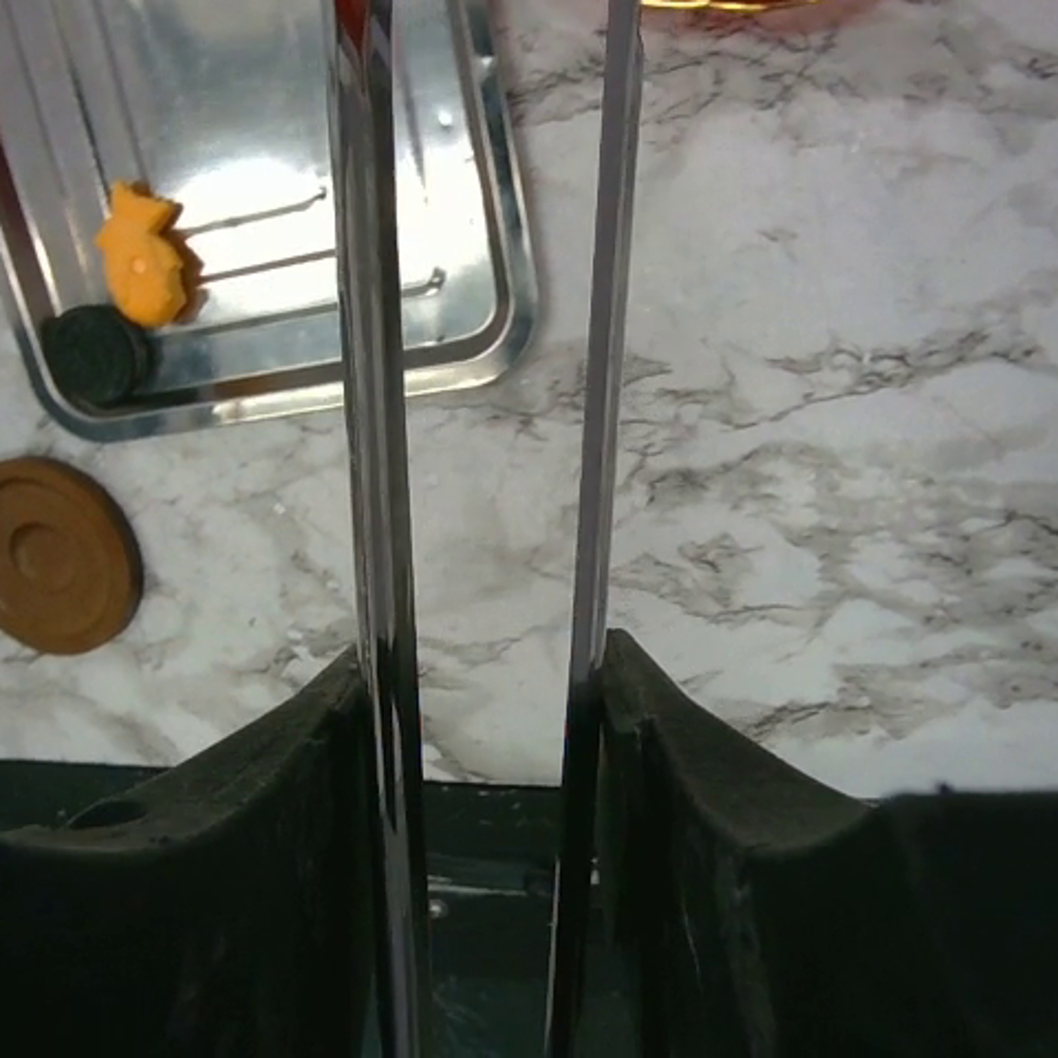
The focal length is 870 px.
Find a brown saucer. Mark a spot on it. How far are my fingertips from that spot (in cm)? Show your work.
Where the fingertips would meet: at (493, 639), depth ≈ 14.9 cm
Brown saucer: at (47, 545), depth ≈ 45.6 cm
Forward = object depth − fingertip depth = 45.6 − 14.9 = 30.7 cm
Right of the fingertips ≈ -25.0 cm
Down from the fingertips ≈ -1.2 cm
Straight-line distance = √(forward² + right² + down²) = √(30.7² + (-25.0)² + (-1.2)²) = 39.6 cm
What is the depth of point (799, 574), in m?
0.382
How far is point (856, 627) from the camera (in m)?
0.383
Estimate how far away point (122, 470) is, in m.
0.440
